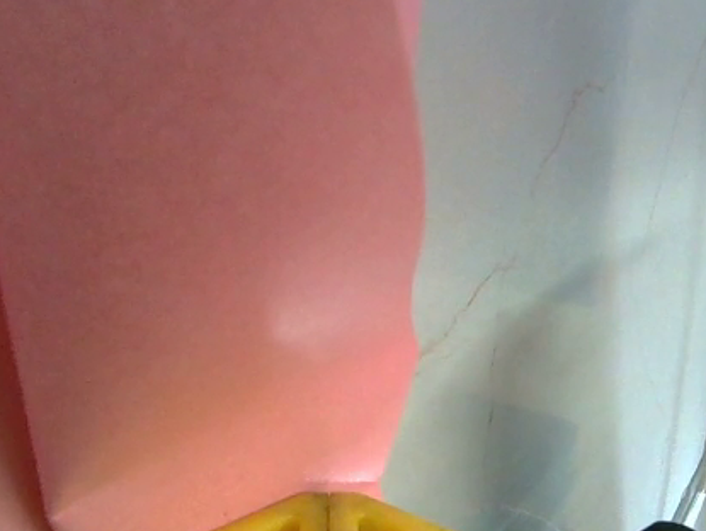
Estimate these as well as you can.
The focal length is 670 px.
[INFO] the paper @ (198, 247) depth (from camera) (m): 0.073
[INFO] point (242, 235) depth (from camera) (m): 0.078
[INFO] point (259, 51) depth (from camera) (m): 0.076
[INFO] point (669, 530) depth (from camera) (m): 0.145
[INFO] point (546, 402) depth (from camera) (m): 0.184
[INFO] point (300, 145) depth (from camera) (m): 0.084
